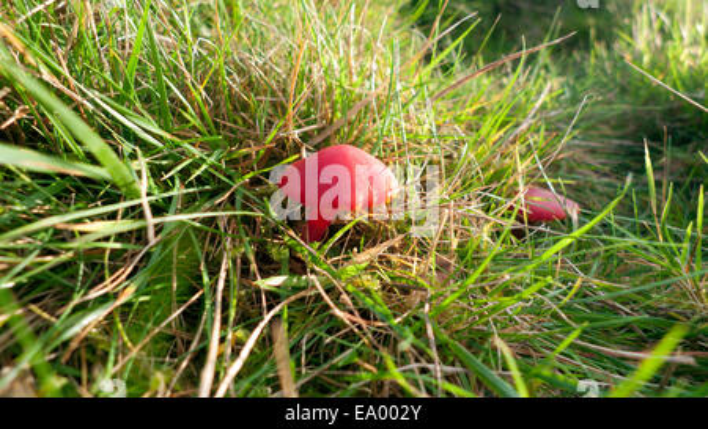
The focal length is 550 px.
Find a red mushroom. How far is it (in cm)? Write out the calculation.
Pixel: (337, 186)
Endpoints: (287, 195), (392, 173)
Apparent size = sqrt((392 - 287)**2 + (195 - 173)**2) = 107 px
Actual size ~ 4.3 cm
Depth = focal length * actual size / apparent size = 550 * 4.3 / 107 = 22.1 cm
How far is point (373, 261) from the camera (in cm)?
24.3
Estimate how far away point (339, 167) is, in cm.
22.1
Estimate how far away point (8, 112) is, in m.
0.231
